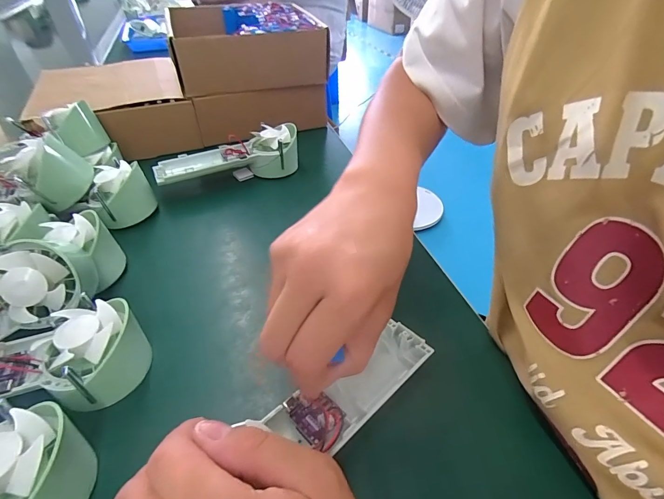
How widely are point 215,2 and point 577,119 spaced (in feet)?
5.67

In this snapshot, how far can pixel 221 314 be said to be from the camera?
0.981 ft

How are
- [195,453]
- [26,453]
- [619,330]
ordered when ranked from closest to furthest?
1. [195,453]
2. [26,453]
3. [619,330]

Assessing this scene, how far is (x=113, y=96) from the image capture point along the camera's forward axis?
48.9 cm

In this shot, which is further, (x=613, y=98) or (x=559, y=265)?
(x=559, y=265)

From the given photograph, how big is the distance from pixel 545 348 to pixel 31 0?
2.81m

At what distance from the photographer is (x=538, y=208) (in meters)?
0.22

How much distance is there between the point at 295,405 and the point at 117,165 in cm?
32.8

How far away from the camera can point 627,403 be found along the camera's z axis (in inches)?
7.83

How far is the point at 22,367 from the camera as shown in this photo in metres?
0.23

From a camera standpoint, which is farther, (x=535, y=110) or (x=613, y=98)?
(x=535, y=110)

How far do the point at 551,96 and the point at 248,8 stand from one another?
0.52m

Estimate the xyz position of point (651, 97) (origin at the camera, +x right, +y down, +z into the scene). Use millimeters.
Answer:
(154, -73, 174)

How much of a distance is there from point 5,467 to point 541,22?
36.0 cm

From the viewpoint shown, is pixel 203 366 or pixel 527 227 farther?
pixel 203 366

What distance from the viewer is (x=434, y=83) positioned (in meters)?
0.31

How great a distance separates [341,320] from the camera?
6.73 inches

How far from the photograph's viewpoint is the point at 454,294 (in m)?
0.32

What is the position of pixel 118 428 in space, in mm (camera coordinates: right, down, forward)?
(-138, 116, 233)

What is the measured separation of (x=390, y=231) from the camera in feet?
0.64

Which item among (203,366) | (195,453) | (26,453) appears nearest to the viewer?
(195,453)

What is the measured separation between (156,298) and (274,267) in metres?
0.17

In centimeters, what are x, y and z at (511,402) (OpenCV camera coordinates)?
(13.4, 11.4, 26.9)
